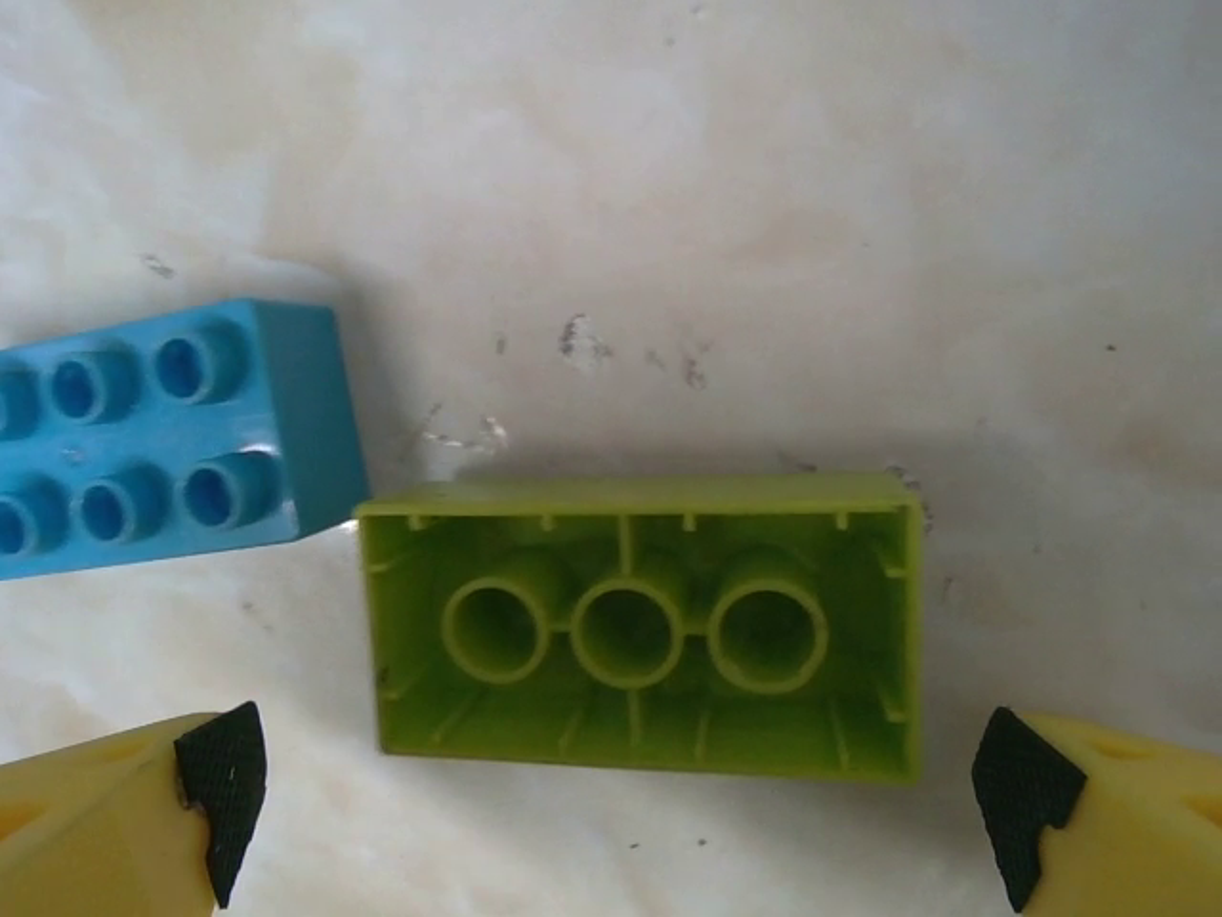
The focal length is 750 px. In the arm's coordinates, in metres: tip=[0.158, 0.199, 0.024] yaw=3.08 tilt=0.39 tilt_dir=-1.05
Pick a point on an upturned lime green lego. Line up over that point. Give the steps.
Upturned lime green lego: at (640, 631)
Spot straight below the gripper: (616, 750)
Gap right in the picture ≈ 0.002 m
Gap up in the picture ≈ 0.014 m
Picture right, in the arm's axes = (cos(yaw), sin(yaw)) = (cos(3.08), sin(3.08)) = (-0.998, 0.062)
Picture up, in the arm's axes = (-sin(yaw), cos(yaw)) = (-0.062, -0.998)
Move = gap right · picture right + gap up · picture up = 0.002 · (-0.998, 0.062) + 0.014 · (-0.062, -0.998) = (-0.003, -0.014) m
Target = tip + move = (0.158, 0.199) + (-0.003, -0.014) = (0.155, 0.185) m
Length of the move = √((-0.003)² + (-0.014)²) = 0.014 m
Lined up to begin with (within 0.02 m)? 0.014 < 0.02, so yes
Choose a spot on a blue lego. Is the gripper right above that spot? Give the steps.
Blue lego: at (172, 430)
Spot straight below the gripper: (616, 750)
Gap right in the picture ≈ -0.060 m
Gap up in the picture ≈ 0.039 m
Picture right, in the arm's axes = (cos(yaw), sin(yaw)) = (cos(3.08), sin(3.08)) = (-0.998, 0.062)
Picture up, in the arm's axes = (-sin(yaw), cos(yaw)) = (-0.062, -0.998)
Move = gap right · picture right + gap up · picture up = -0.060 · (-0.998, 0.062) + 0.039 · (-0.062, -0.998) = (0.057, -0.043) m
Target = tip + move = (0.158, 0.199) + (0.057, -0.043) = (0.215, 0.156) m
Length of the move = √(0.057² + (-0.043)²) = 0.071 m
Lined up (within 0.02 m)? 0.071 ≥ 0.02, so no
